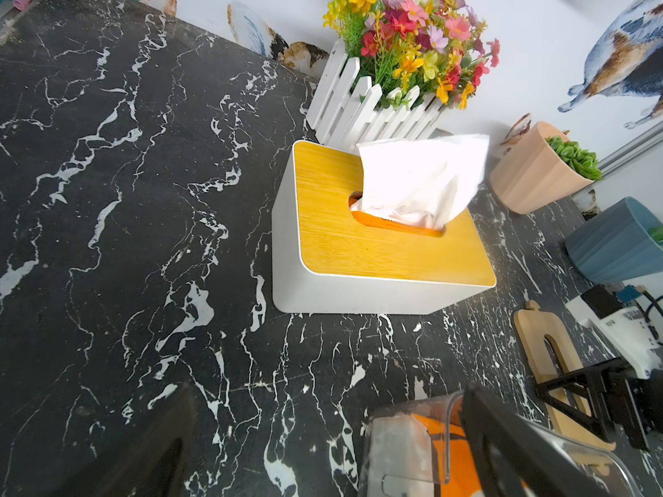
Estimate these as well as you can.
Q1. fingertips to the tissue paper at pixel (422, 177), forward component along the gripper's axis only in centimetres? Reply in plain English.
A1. That'd be 17.6 cm.

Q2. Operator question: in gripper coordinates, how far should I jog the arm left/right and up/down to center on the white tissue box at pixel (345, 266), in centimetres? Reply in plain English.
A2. Aligning the claw with the white tissue box at pixel (345, 266) in the end effector's frame takes 1.0 cm right and 2.1 cm down.

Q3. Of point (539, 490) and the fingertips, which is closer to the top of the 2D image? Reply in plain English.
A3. The fingertips are nearer the top of the 2D image than point (539, 490).

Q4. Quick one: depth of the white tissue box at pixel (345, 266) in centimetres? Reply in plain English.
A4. The white tissue box at pixel (345, 266) sits about 20.9 cm away.

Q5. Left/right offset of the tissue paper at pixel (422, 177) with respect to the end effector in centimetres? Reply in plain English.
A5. Looks like 7.8 cm right.

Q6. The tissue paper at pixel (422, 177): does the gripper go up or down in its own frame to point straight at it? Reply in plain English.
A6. To aim directly at the tissue paper at pixel (422, 177), the end effector must shift, in its own frame, up.

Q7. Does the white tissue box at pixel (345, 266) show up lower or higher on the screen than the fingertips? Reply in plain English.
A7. The white tissue box at pixel (345, 266) is higher in the image.

